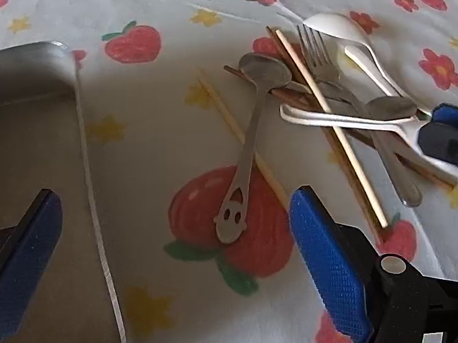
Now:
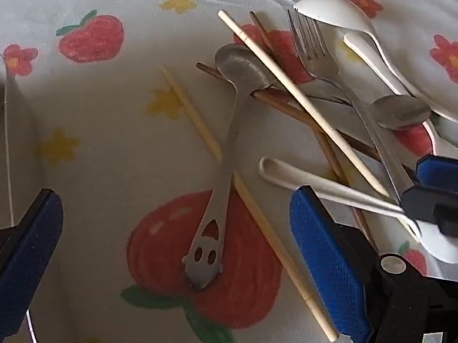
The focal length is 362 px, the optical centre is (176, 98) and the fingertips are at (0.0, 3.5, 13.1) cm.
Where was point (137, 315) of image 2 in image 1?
[177, 266]
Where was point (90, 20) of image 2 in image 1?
[131, 28]
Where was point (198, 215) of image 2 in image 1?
[226, 184]
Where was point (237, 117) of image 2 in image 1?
[257, 109]
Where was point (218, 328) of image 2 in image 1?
[245, 276]
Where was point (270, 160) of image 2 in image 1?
[284, 144]
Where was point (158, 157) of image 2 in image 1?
[194, 139]
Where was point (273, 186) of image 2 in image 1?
[287, 163]
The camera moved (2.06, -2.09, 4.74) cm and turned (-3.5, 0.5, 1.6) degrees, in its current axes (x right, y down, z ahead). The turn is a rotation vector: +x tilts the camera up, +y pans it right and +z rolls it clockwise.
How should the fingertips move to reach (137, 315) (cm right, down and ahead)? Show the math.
In image 1: (177, 266)
Lens distortion: too large to triangulate
Depth ≈ 15.3 cm
Right of the camera ≈ -1.9 cm
Down from the camera ≈ 10.6 cm
From the fingertips = (right, down, depth) − fingertips = (-1.9, 10.6, 15.3) − (0.0, 3.5, 13.1) = (-1.9, 7.1, 2.2) cm
Is that point where the fingertips would close? no
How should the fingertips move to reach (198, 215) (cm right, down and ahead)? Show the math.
In image 1: (226, 184)
Lens distortion: small
With the camera's turn undone = (226, 184) rotated by (3.5, -0.5, -1.6) degrees = (224, 160)
Disparity in y = 160 − 215 = -55 px
Pixels from centre = 160 − 98 = 62 px
Depth = (focal length × move down − pixels from centre × move ahead) / disparity = (362 × (-2.09) − 62 × 4.74) / (-55) = (-756.58 − 293.88) / (-55) = -1050.46 / (-55) = 19.1 cm
Right of the camera ≈ 1.2 cm
Down from the camera ≈ 6.4 cm
From the fingertips = (right, down, depth) − fingertips = (1.2, 6.4, 19.1) − (0.0, 3.5, 13.1) = (1.2, 2.9, 6.0) cm
Is that point where the fingertips would close? no
